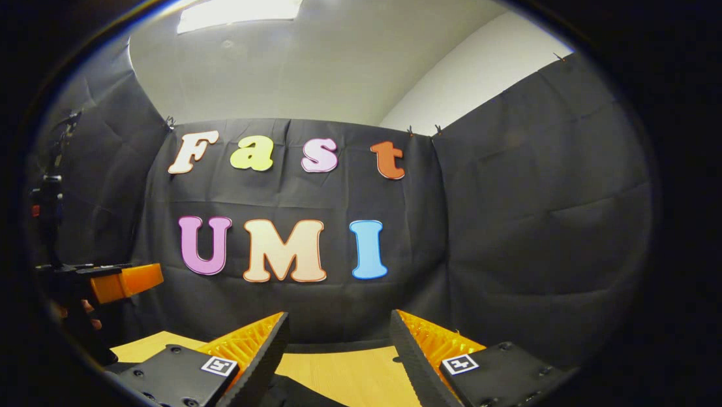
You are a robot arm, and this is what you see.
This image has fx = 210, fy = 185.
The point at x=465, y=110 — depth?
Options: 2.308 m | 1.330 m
1.330 m
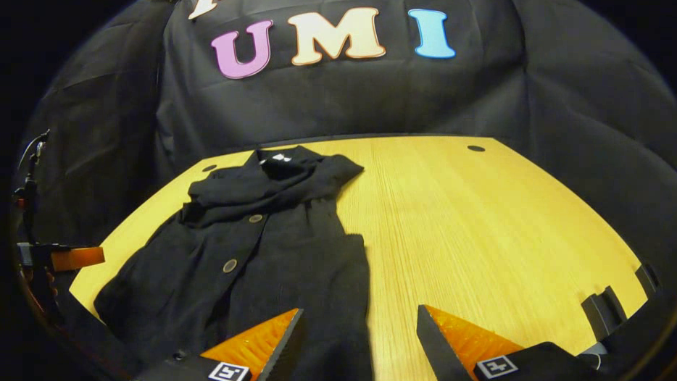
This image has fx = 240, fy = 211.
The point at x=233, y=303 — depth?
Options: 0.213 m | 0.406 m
0.213 m
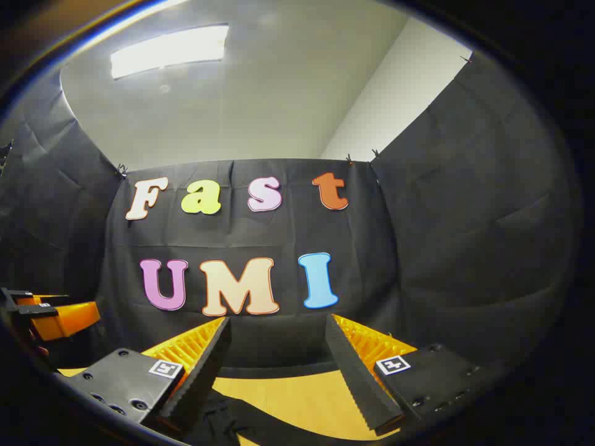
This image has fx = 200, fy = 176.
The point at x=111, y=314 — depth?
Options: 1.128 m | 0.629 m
0.629 m
